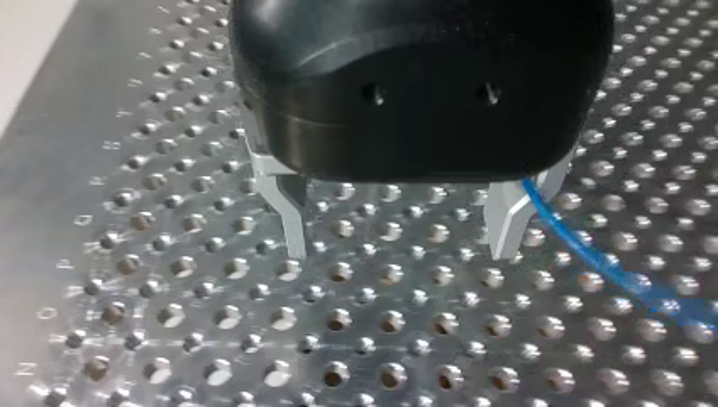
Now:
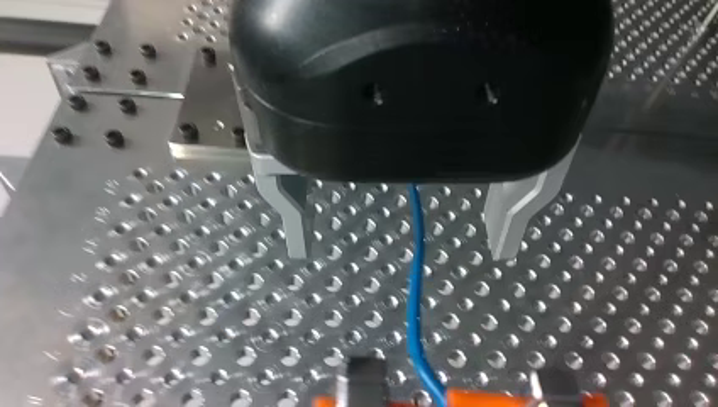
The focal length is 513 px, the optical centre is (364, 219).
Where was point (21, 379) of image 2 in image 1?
[137, 18]
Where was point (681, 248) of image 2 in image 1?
out of view
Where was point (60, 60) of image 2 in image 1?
out of view
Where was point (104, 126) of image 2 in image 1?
out of view
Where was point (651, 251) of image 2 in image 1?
out of view
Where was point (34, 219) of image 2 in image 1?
out of view
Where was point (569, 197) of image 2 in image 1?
out of view
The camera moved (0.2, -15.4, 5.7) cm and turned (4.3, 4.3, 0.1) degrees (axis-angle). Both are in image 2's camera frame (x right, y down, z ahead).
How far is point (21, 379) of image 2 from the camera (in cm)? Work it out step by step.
Match in image 1: (137, 18)
Lens distortion: small
With the camera's turn undone = (137, 18) rotated by (-4.3, -4.3, -0.1) degrees = (96, 55)
Disparity in y = 55 - 379 = -324 px
Pixels from centre = 55 - 219 = -164 px
Depth = (focal length × move down - pixels from centre × move ahead) / disparity = (513 × (-15.4) - (-164) × 5.7) / (-324) = (-7900.2 - (-934.8)) / (-324) = -6965.4 / (-324) = 21.5 cm
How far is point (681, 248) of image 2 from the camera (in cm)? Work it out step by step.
Match in image 1: out of view, so can't triangulate
Depth by eye ≈ 31.4 cm
